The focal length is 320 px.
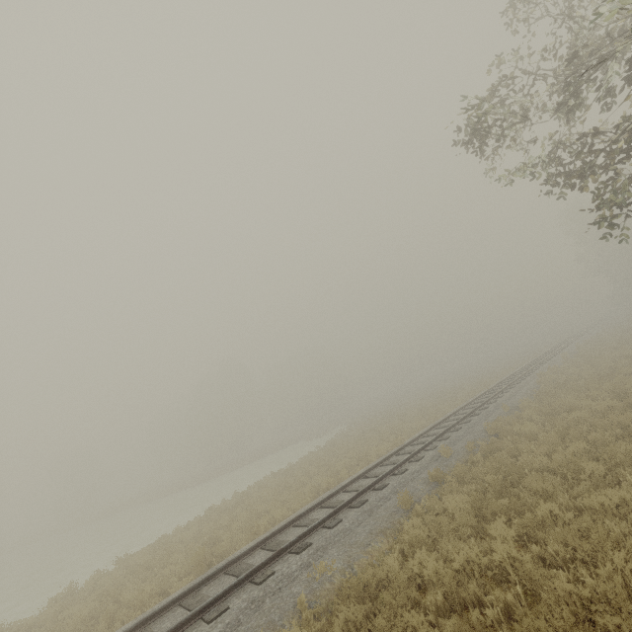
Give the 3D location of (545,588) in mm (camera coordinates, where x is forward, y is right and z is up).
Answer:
(4867, 3536, -4190)

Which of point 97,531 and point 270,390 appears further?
point 270,390

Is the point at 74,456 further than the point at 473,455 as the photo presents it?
Yes

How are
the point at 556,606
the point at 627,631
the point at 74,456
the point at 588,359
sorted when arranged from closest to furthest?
1. the point at 627,631
2. the point at 556,606
3. the point at 588,359
4. the point at 74,456

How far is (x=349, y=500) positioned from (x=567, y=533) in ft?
20.0

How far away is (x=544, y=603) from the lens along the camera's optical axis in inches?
179

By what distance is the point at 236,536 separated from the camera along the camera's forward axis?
12.6 meters

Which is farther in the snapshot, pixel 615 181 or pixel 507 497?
pixel 507 497

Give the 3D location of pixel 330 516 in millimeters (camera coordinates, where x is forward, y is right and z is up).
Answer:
(9664, 438, -6146)

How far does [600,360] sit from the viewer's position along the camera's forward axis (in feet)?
65.8

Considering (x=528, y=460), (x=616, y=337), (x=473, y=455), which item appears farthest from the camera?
(x=616, y=337)

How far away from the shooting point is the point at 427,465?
38.9 ft

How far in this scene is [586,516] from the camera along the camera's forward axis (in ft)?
19.1

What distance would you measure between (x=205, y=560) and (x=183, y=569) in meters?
1.14

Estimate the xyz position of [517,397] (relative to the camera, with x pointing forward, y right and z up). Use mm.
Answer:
(18047, 11533, -4653)
